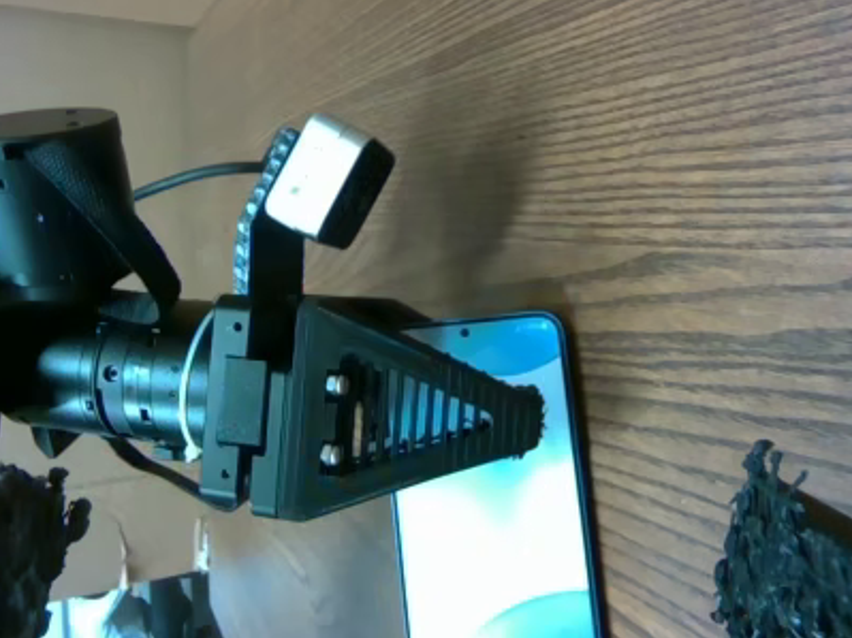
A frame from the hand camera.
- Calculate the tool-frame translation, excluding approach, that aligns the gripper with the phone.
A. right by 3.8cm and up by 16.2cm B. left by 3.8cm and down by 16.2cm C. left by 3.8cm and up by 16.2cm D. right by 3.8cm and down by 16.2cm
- D.
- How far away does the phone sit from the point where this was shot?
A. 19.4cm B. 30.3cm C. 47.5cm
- B.
